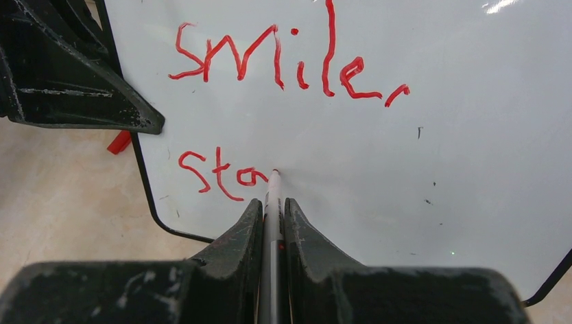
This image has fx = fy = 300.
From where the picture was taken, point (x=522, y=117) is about 15cm away.
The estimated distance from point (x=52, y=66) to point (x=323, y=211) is 19cm.
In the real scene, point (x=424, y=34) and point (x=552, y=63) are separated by 6cm, point to point.
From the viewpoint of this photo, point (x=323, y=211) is 21cm away.
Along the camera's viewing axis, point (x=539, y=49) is 13cm out.
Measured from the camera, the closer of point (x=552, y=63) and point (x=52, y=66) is point (x=552, y=63).
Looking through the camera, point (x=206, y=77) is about 18cm away.
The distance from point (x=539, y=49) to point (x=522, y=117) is 3cm.
